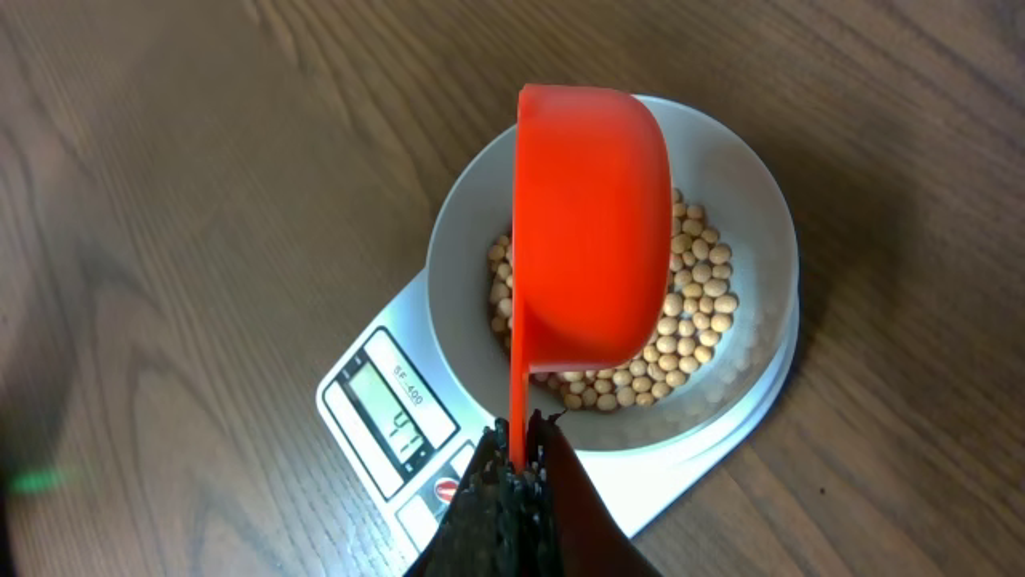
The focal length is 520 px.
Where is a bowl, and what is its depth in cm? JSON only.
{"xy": [724, 181], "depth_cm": 17.4}
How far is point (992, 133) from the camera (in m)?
0.210
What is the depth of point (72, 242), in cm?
39.8
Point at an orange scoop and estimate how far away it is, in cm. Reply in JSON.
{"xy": [593, 202], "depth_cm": 9.2}
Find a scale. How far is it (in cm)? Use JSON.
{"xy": [404, 417], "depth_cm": 25.1}
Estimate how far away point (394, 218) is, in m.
0.300
